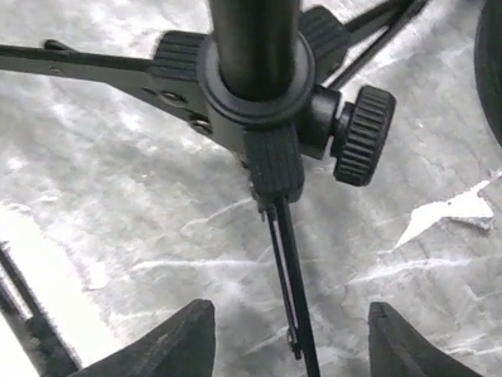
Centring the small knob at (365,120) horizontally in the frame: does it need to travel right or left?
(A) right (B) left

(B) left

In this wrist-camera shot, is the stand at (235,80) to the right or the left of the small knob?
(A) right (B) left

(B) left

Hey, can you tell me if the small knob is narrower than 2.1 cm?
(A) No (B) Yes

(B) Yes

